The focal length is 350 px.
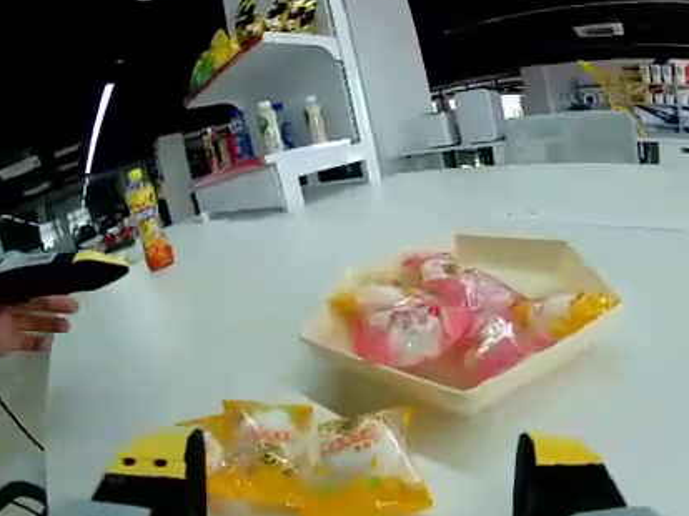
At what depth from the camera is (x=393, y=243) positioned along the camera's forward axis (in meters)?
0.467

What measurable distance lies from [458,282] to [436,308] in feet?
0.187

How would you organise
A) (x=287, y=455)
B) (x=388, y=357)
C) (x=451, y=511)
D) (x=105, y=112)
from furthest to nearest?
(x=105, y=112) > (x=388, y=357) > (x=287, y=455) > (x=451, y=511)

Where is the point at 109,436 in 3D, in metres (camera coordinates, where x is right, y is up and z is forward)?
(-0.173, -0.127, 0.187)

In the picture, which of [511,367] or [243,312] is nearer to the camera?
[511,367]

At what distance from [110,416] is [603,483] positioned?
30.2 centimetres

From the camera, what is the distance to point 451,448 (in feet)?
0.461

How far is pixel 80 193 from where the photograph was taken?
513.9 centimetres

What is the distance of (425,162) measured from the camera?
2942 mm

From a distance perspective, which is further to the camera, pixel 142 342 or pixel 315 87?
pixel 315 87

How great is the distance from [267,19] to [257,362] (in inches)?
42.22

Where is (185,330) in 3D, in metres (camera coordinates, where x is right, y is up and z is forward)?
(-0.172, -0.077, 0.345)

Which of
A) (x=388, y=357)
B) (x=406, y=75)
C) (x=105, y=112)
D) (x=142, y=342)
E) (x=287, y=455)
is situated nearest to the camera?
(x=287, y=455)

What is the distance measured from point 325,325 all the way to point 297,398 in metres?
0.053

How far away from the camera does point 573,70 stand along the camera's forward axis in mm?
5018

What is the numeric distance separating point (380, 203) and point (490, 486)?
2.267ft

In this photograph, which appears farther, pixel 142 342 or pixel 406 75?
pixel 406 75

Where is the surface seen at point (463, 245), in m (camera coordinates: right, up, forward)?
(0.112, 0.012, 0.318)

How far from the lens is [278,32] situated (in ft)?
2.868

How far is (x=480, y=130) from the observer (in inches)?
89.02

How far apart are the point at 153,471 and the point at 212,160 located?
4.907 ft

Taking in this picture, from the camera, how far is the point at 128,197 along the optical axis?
2.073 ft

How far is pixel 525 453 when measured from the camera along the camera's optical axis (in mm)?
83
